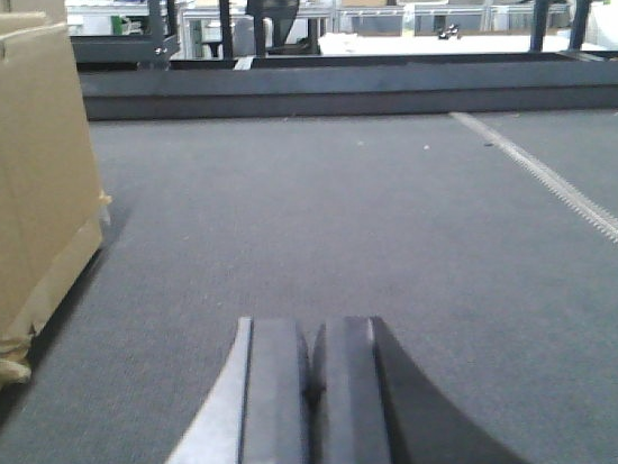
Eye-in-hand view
### Estimate the camera's range to pixel 521,94. (Unit: cm) A rough figure will do. Spell it out.
Ninety-six centimetres

### Camera distance of the carton near 9,190, in cm? A rough figure will do. Spell it out.
Thirty-four centimetres

### Distance, the dark rail near 373,78 to pixel 470,142, in cm? A rough figure will do. Spell it out.
Twenty-two centimetres

### in the picture how much farther away pixel 112,121 is than pixel 436,345
(Unit: cm) A rough figure will do. Spell it out.
Fifty-three centimetres

### what is distance of pixel 196,280 to the camera
(Unit: cm) A rough figure will do. Spell it out.
Forty-five centimetres

